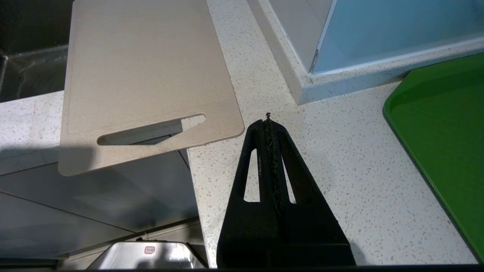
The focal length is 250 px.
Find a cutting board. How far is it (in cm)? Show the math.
Pixel: (148, 79)
Opposite edges: (65, 89), (221, 53)
Size in pixels = sqrt((221 - 65)^2 + (89 - 53)^2) = 160 px
Physical size: about 24.9 cm
Distance from the camera = focal length * physical size / size in pixels = 250 * 24.9 / 160 = 38.9 cm
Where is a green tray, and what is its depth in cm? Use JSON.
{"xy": [434, 104], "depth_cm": 35.0}
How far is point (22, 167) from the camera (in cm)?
35.3
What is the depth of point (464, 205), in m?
0.278
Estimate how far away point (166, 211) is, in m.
0.801
